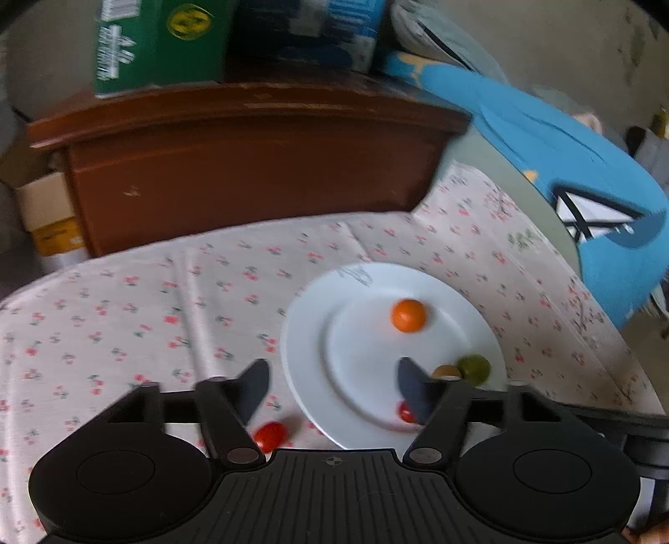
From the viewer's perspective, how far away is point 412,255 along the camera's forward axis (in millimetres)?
371

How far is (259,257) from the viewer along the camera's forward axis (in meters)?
0.314

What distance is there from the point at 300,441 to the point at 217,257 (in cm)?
19.6

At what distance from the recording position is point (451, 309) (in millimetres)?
304

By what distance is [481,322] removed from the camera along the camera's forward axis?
0.961 feet

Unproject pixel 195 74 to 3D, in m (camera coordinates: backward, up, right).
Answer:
(-0.189, 0.174, -0.113)

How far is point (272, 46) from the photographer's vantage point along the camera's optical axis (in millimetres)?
385

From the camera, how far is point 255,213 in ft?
1.103

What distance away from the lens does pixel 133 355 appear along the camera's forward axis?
0.212 m

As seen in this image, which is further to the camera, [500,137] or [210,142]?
[500,137]

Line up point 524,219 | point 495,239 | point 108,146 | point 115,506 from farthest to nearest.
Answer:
1. point 495,239
2. point 524,219
3. point 108,146
4. point 115,506

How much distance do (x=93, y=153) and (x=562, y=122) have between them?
46.5cm

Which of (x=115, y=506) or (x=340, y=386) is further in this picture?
(x=340, y=386)

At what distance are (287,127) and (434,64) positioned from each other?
29.3cm

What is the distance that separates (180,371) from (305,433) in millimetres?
106

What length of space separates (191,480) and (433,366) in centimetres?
24.1

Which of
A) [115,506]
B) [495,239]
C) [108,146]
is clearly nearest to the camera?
[115,506]

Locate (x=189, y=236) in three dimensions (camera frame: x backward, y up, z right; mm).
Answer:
(-310, 57, -159)

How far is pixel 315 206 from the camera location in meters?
0.368

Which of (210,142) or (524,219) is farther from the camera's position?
(524,219)

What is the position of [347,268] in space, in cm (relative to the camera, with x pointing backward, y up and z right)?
(-30.8, 2.0, 1.2)

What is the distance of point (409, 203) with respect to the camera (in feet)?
1.409

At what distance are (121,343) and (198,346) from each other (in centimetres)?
7.2
